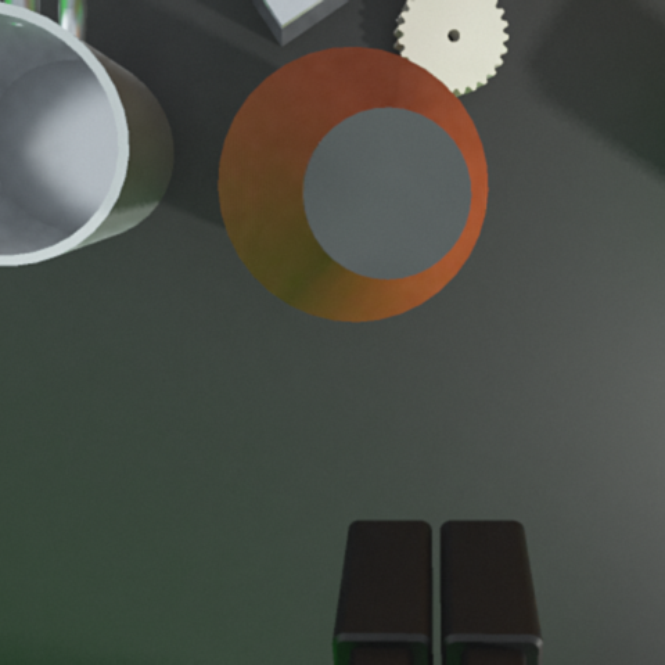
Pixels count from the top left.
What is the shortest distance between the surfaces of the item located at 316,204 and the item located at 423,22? About 2.2 cm.
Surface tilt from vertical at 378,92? About 27 degrees.
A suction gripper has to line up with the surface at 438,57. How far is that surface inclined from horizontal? About 0 degrees.
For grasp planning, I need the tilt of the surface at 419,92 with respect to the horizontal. About 63 degrees.
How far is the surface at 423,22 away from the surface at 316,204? About 21.2 cm.
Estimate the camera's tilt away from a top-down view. About 12 degrees.
